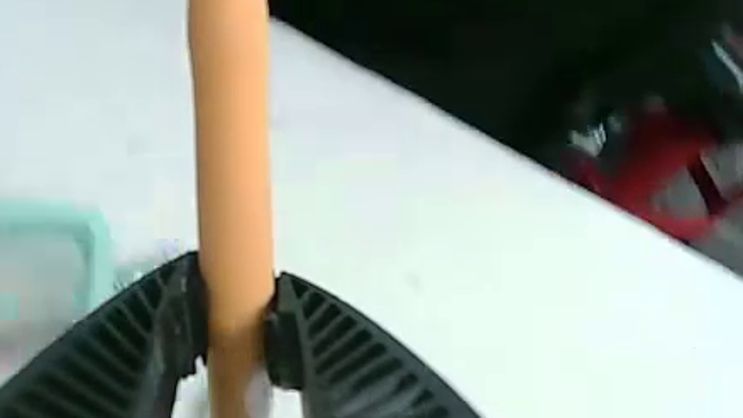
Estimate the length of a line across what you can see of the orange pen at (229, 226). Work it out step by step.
Real size ≈ 1.3 cm
Edges: (199, 227), (272, 226)
Size in the image = √((272 - 199)² + (227 - 226)²) = 73 px
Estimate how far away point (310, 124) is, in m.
0.503
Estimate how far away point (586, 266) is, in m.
0.486
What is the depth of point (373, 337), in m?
0.113
